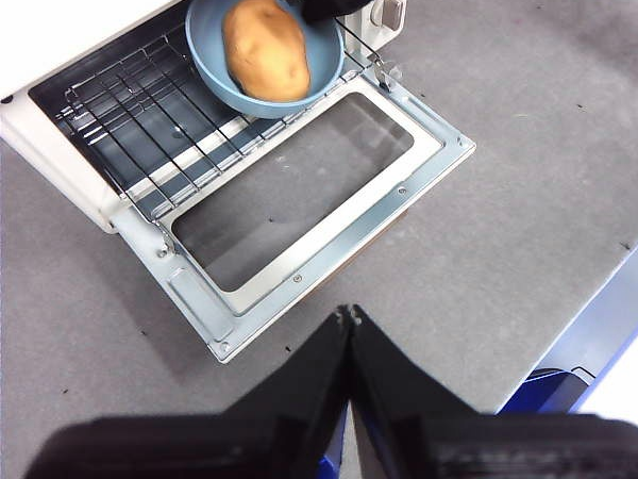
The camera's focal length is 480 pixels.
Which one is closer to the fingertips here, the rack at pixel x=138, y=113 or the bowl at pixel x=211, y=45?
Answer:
bowl
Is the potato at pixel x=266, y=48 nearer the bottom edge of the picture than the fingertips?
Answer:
no
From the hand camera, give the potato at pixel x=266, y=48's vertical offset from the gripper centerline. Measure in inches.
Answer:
up: 2.6
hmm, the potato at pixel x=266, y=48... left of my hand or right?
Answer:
left
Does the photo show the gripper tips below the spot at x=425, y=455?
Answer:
no
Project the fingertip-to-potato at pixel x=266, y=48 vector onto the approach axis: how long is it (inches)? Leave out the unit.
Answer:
12.1
